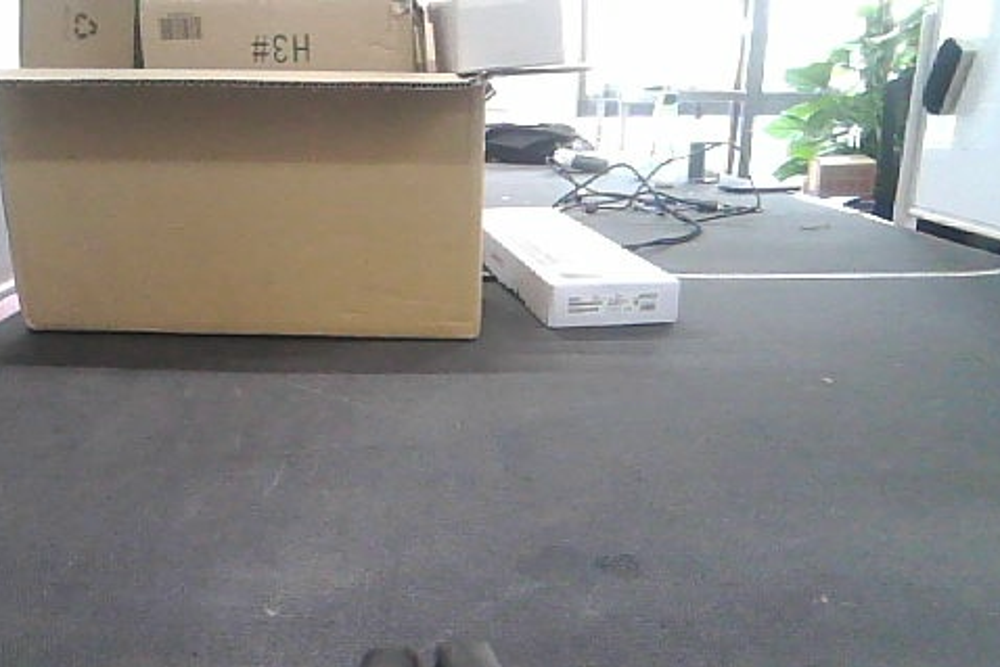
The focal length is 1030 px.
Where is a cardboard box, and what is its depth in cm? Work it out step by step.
Pixel: (193, 199)
Endpoints: (5, 197), (479, 206)
Span in pixels = √((479 − 5)² + (206 − 197)²) = 474 px
Actual span ≈ 44.2 cm
Distance from the camera = focal length × actual span ÷ span in pixels = 1030 × 44.2 ÷ 474 = 96.0 cm
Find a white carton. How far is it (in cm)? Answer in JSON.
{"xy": [570, 272], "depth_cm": 110.0}
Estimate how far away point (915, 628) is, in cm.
49.4
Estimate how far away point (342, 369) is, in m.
0.915
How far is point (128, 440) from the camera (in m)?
0.740
